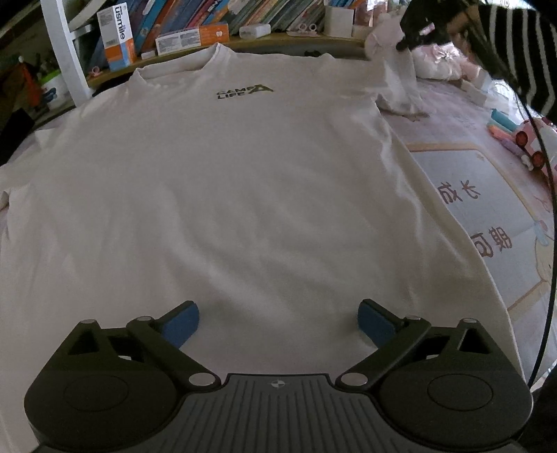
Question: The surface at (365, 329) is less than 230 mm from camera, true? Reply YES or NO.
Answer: YES

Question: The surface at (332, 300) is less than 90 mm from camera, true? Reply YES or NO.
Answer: NO

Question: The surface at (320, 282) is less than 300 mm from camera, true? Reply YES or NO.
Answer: YES

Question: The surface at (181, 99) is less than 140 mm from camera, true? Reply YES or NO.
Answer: NO

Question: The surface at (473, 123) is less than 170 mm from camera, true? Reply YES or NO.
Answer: NO

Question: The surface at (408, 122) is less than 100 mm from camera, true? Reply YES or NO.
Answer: NO

